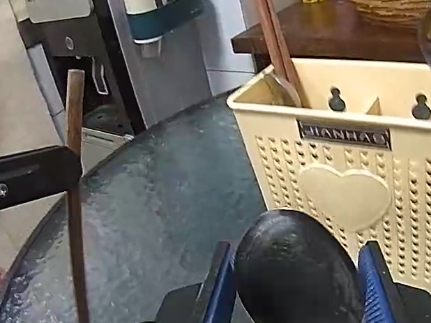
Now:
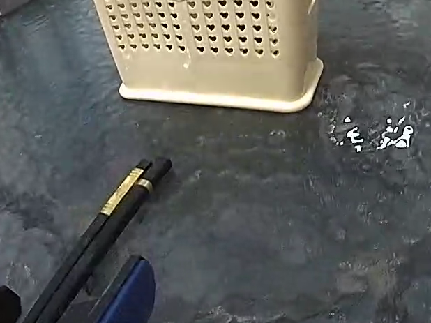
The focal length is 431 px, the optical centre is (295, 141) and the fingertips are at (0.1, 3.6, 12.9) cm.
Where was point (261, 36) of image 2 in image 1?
[417, 266]
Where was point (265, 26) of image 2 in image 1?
[422, 260]
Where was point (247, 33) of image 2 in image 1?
[406, 262]
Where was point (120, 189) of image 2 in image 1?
out of view
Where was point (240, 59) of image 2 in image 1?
[398, 276]
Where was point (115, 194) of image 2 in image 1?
out of view
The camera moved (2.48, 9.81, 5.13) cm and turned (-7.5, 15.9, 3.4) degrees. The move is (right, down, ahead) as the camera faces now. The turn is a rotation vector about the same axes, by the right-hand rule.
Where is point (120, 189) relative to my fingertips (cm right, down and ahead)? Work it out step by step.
In image 1: out of view, so can't triangulate
Depth by eye ~ 20.2 cm
Right of the camera ~ -8.8 cm
Down from the camera ~ 2.4 cm
Offset = (right, down, depth) - fingertips = (-8.8, 2.4, 20.2) - (0.1, 3.6, 12.9) = (-8.9, -1.2, 7.3) cm
Is that point where the fingertips would close? no
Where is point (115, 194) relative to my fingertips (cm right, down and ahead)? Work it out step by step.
In image 1: out of view, so can't triangulate
Depth by eye ~ 20.1 cm
Right of the camera ~ -9.0 cm
Down from the camera ~ 2.6 cm
Offset = (right, down, depth) - fingertips = (-9.0, 2.6, 20.1) - (0.1, 3.6, 12.9) = (-9.1, -1.0, 7.2) cm
Is that point where the fingertips would close? no
